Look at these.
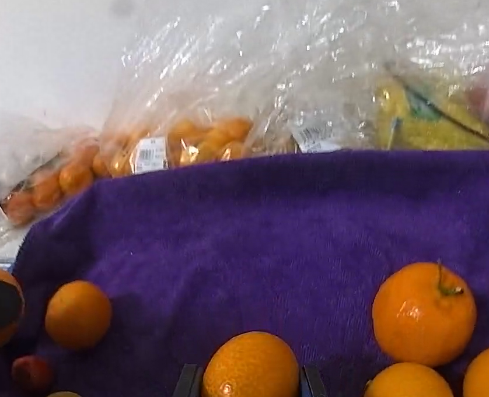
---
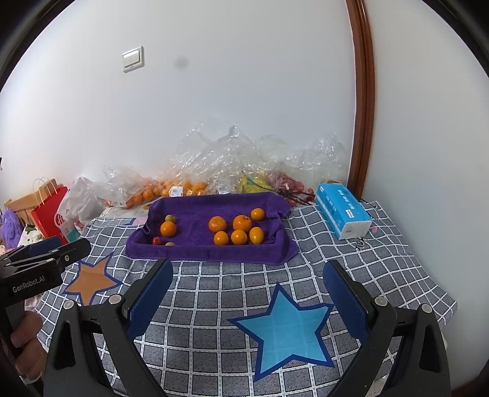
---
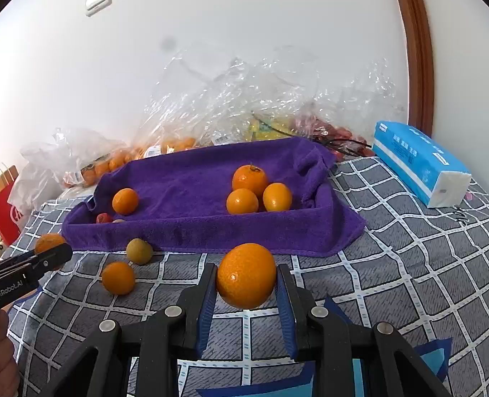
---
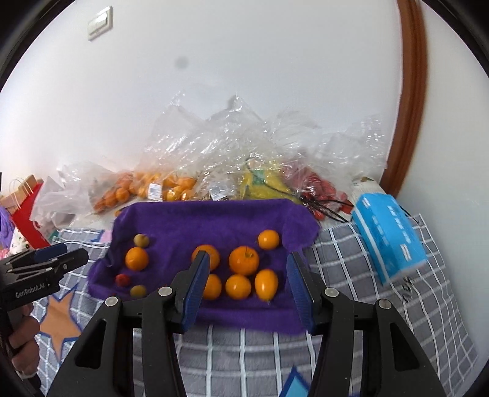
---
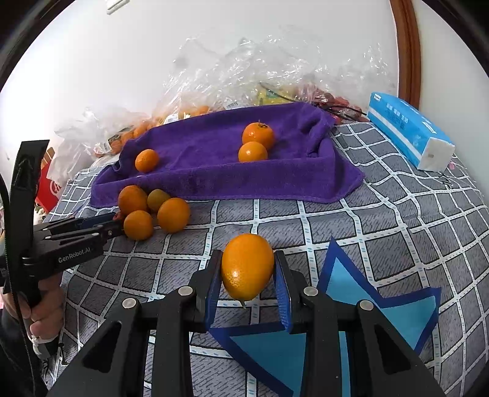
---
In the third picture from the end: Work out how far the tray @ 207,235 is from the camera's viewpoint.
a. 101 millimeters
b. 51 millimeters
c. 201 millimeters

c. 201 millimeters

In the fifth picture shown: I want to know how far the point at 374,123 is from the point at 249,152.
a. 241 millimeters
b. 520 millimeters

a. 241 millimeters

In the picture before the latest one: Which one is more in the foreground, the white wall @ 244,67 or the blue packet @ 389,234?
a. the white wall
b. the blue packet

b. the blue packet

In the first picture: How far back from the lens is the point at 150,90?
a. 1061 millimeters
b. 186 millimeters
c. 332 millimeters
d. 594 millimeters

c. 332 millimeters

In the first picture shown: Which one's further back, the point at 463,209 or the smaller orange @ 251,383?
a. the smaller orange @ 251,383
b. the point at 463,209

b. the point at 463,209

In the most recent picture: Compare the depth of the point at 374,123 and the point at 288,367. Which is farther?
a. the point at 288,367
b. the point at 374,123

b. the point at 374,123

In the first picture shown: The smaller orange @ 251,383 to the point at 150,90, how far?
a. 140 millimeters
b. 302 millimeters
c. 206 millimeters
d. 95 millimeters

b. 302 millimeters

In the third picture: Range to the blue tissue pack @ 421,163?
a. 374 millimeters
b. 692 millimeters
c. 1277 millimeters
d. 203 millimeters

d. 203 millimeters

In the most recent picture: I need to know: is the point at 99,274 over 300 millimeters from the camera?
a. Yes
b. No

b. No

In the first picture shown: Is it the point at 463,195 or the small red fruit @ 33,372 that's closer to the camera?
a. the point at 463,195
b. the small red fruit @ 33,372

b. the small red fruit @ 33,372

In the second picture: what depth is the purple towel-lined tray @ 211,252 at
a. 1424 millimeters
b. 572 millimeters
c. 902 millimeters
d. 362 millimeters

d. 362 millimeters

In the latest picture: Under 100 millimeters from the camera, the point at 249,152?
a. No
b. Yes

a. No

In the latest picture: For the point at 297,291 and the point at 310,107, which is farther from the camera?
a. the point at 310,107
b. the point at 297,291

a. the point at 310,107

